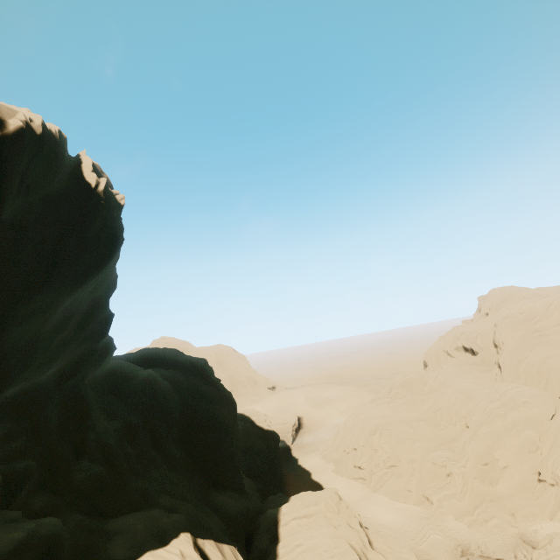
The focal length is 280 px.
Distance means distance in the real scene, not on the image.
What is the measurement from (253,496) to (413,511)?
22.9 meters

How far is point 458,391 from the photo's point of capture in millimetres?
45938

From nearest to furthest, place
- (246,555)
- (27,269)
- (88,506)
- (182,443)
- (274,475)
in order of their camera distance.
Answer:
1. (27,269)
2. (88,506)
3. (246,555)
4. (182,443)
5. (274,475)

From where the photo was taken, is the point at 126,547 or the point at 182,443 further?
the point at 182,443

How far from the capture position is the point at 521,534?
3241cm

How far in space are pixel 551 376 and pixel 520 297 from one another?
24.2 metres

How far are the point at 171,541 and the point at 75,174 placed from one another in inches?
865

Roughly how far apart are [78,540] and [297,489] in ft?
138

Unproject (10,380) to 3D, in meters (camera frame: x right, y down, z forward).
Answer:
(-15.36, 5.70, 15.94)

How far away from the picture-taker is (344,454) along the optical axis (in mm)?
50406

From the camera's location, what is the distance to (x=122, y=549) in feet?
46.1

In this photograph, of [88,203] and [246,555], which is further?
[246,555]

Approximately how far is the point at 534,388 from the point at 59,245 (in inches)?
2337

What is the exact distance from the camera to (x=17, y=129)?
43.4ft

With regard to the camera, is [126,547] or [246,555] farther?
[246,555]

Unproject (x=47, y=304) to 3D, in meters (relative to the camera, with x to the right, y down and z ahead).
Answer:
(-12.46, 1.34, 15.02)

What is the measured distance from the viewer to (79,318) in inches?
765

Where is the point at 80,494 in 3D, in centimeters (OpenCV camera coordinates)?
(-1160, 1247, 1625)

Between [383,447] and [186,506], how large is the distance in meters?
36.0

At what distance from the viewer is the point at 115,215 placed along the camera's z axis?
19531mm

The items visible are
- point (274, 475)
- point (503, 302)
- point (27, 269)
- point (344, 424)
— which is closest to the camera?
point (27, 269)

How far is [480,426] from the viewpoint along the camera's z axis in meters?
39.9

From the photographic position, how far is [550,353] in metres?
44.9
